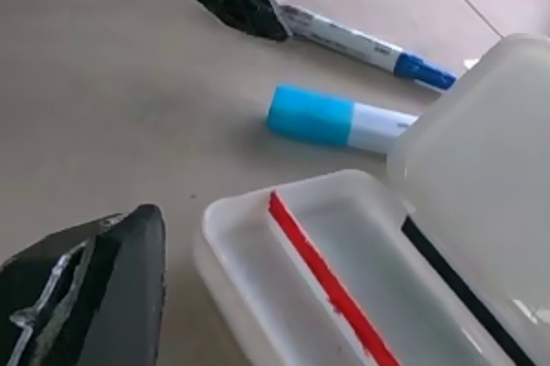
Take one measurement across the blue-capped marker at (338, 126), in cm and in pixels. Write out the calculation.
Physical span ≈ 2.0 cm
Opposite edges: (335, 144), (345, 99)
Span in pixels = √((345 − 335)² + (144 − 99)²) = 46 px
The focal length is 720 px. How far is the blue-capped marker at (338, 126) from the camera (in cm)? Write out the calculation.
Depth = focal length × physical span ÷ span in pixels = 720 × 2.0 ÷ 46 = 31.3 cm
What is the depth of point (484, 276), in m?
0.258
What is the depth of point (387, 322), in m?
0.256
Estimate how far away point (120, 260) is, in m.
0.078
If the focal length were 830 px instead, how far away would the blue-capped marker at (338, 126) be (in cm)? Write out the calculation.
Depth = focal length × physical span ÷ span in pixels = 830 × 2.0 ÷ 46 = 36.1 cm
